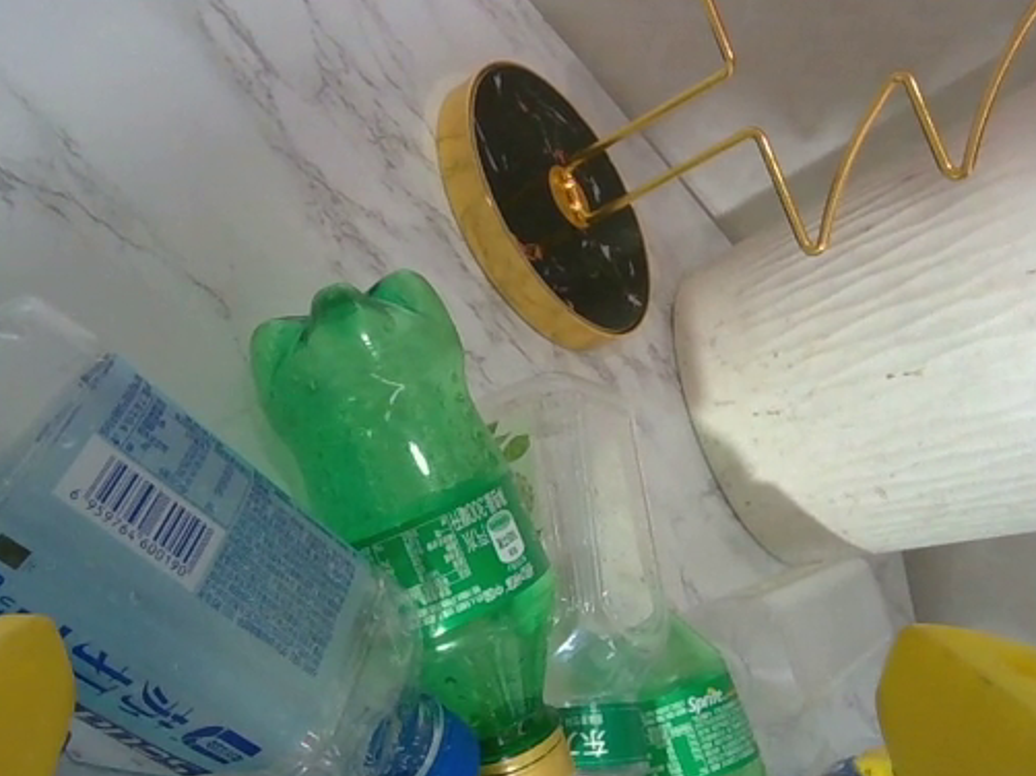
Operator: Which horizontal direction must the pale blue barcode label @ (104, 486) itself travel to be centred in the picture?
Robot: right
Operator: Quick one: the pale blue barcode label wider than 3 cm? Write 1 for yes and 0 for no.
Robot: 0
